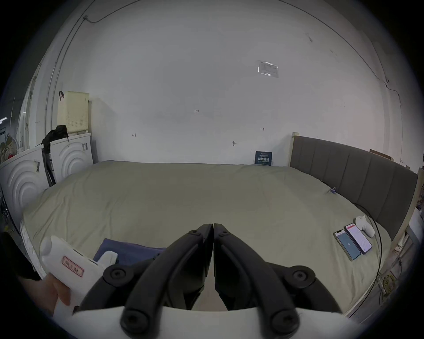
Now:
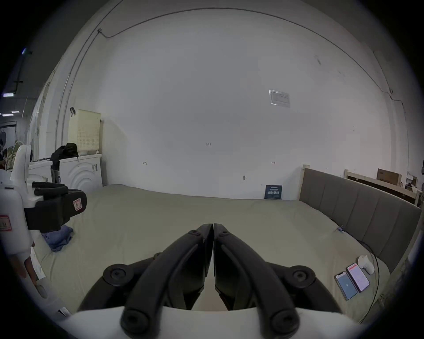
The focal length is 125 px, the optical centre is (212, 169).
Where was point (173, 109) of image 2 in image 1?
[161, 80]
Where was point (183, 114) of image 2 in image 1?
[171, 84]
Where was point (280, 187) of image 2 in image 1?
[270, 153]
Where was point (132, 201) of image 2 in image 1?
[122, 171]
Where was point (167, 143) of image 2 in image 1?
[156, 113]
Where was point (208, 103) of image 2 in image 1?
[196, 72]
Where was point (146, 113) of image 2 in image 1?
[134, 87]
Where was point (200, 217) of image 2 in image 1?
[189, 178]
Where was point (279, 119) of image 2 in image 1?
[267, 87]
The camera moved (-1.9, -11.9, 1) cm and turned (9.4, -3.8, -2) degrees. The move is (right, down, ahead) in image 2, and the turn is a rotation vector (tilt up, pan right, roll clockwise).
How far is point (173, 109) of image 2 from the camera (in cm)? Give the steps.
Match in image 1: (161, 80)
Lens distortion: too large to triangulate
Estimated depth ≈ 105.0 cm
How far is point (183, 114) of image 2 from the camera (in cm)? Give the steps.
Match in image 1: (171, 84)
Lens distortion: too large to triangulate
Estimated depth ≈ 105.4 cm
